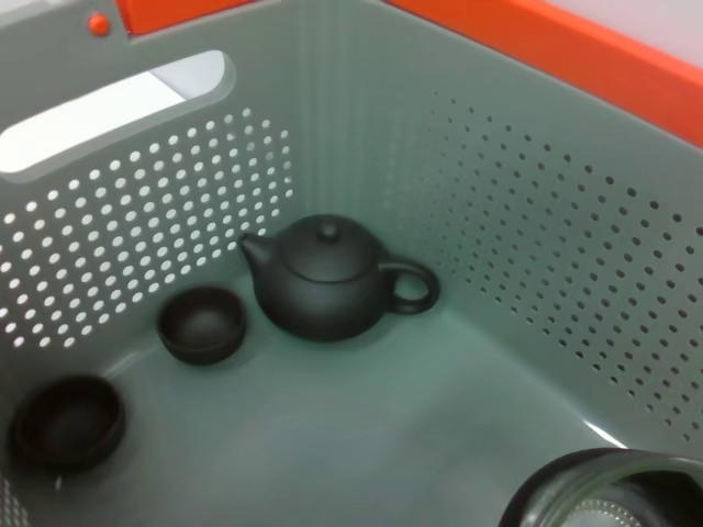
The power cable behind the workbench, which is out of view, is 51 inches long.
(1) Can you measure the surface at (160, 269) to the surface at (377, 127), in centimetres?
Solution: 14.0 cm
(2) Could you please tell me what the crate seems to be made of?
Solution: The crate seems to be made of plastic.
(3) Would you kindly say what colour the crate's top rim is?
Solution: The crate's top rim is a bright orange-red.
(4) Between the black teapot at (326, 280) and the surface at (664, 220), what's the distance, in centimetres?
Solution: 16.9 cm
(5) Would you say the black teapot at (326, 280) or the surface at (664, 220) is farther from the camera?
Solution: the black teapot at (326, 280)
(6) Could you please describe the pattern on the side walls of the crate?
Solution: The side walls have rows of small round holes.
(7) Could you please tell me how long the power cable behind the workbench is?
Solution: The power cable behind the workbench is 51 inches long.
(8) I want to know how far the surface at (377, 127) is from the camera. Measure in centimetres.
Solution: 36.0 cm
